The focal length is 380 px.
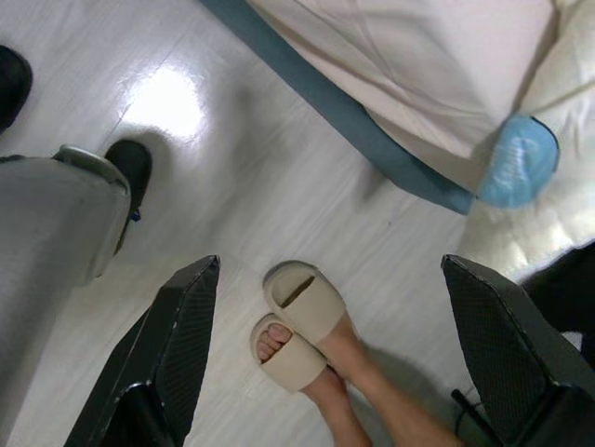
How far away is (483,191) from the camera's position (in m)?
0.346

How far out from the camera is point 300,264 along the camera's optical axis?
0.688m

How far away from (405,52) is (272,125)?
0.346 m

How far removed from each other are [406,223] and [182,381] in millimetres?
703

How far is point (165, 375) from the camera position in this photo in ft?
0.230

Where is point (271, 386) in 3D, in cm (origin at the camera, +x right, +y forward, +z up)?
(-5.4, 77.0, -34.4)

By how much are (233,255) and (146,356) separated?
1.970 feet

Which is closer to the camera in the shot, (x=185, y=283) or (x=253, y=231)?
(x=185, y=283)

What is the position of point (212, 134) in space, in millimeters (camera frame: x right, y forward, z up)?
(-136, 602, 134)

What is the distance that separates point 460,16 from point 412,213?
0.507 metres

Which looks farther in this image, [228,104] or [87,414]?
[228,104]

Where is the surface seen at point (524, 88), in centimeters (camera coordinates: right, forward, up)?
(17.8, 29.1, 10.2)

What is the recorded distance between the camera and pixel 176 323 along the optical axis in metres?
0.077

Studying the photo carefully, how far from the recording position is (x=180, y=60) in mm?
560

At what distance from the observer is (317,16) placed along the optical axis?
1.046ft

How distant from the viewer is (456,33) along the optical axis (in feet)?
0.876

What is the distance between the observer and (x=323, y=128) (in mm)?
648

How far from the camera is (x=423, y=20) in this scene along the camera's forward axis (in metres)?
0.269

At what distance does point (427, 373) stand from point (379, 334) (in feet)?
0.631

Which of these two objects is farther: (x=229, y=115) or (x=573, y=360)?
(x=229, y=115)

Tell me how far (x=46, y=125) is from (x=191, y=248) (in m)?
0.277

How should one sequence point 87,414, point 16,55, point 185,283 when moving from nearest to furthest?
point 87,414
point 185,283
point 16,55

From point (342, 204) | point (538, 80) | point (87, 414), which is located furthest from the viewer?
point (342, 204)
